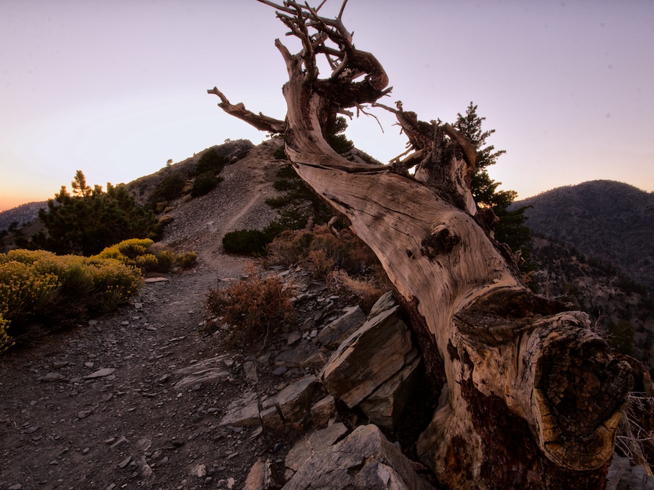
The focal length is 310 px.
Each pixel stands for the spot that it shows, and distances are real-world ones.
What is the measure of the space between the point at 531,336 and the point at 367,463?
136 cm

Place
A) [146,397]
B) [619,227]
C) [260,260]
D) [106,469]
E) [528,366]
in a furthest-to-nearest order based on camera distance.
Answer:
[619,227] > [260,260] > [146,397] > [106,469] > [528,366]

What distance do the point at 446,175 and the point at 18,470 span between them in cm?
605

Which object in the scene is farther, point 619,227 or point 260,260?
point 619,227

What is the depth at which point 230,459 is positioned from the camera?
3.34 m

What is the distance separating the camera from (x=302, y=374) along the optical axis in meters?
4.31

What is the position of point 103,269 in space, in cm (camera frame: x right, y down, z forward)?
(-541, 59, 772)

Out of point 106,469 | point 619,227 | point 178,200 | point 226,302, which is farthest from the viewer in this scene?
point 619,227

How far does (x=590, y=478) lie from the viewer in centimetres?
174

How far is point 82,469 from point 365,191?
455 centimetres

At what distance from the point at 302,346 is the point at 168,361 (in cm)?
247

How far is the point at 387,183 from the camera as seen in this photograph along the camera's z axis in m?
4.18

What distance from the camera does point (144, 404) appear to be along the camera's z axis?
14.4 ft

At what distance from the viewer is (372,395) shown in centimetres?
320

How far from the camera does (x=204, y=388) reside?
453cm

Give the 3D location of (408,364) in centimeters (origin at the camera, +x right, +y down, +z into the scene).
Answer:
(89, 129, 339)

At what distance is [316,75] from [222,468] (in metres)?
7.13

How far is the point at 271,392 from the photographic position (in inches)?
162

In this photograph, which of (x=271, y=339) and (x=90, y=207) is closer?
(x=271, y=339)

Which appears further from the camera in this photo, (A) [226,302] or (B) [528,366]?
(A) [226,302]

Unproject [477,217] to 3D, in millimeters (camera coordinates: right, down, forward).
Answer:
(1835, -335, 3779)

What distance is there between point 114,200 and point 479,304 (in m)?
22.0

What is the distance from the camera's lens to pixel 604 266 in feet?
164
